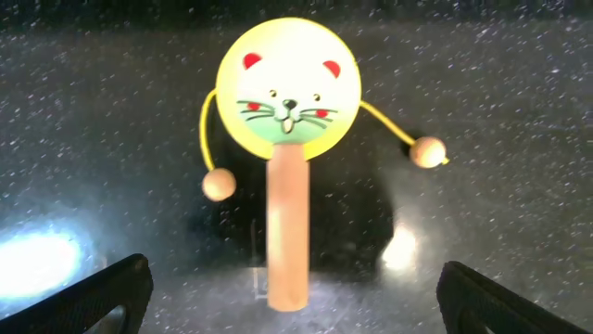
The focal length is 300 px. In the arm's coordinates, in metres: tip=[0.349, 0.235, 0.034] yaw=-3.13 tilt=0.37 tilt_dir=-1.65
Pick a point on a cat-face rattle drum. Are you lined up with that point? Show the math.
Cat-face rattle drum: at (287, 91)
Where the gripper would land: (295, 257)
Error right in the image ≈ -0.004 m
Error up in the image ≈ 0.056 m
Image right, in the arm's axes = (cos(yaw), sin(yaw)) = (cos(-3.13), sin(-3.13)) = (-1.000, -0.012)
Image up, in the arm's axes = (-sin(yaw), cos(yaw)) = (0.012, -1.000)
Move = error right × image right + error up × image up = -0.004 × (-1.000, -0.012) + 0.056 × (0.012, -1.000) = (0.005, -0.056) m
Target = tip + move = (0.349, 0.235) + (0.005, -0.056) = (0.354, 0.179) m
Length of the move = √(0.005² + (-0.056)²) = 0.056 m
Lined up (within 0.02 m)? 0.056 ≥ 0.02, so no
